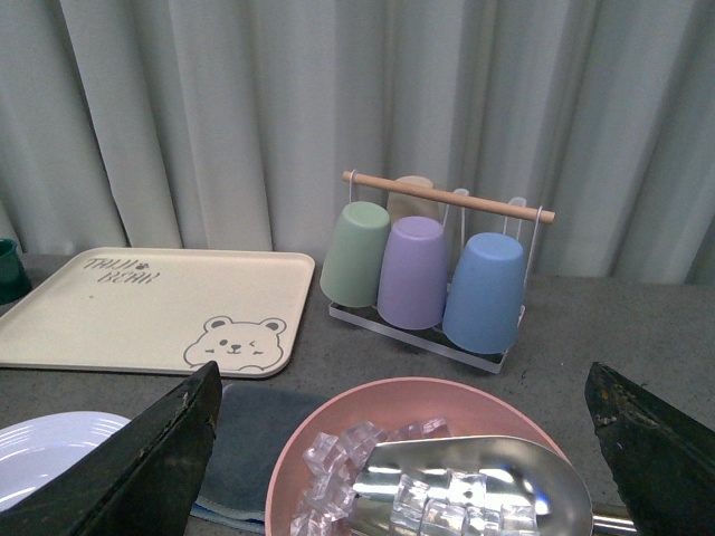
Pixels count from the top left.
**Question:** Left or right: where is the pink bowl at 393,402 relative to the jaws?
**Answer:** Right.

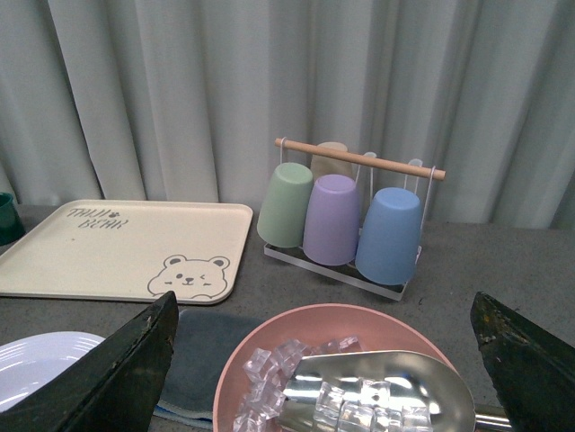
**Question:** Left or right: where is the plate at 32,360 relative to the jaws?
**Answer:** Left.

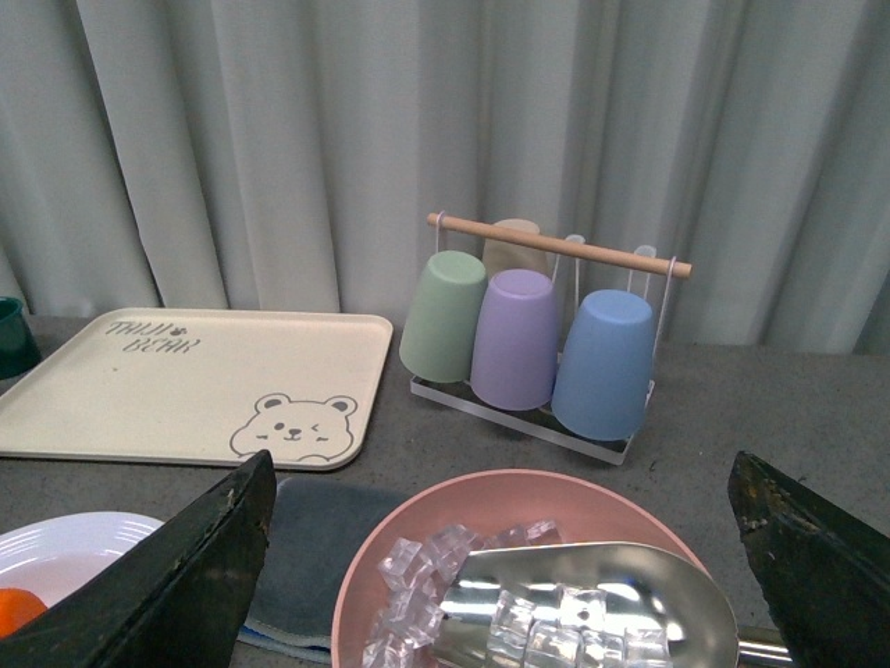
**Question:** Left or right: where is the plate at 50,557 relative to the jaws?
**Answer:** Left.

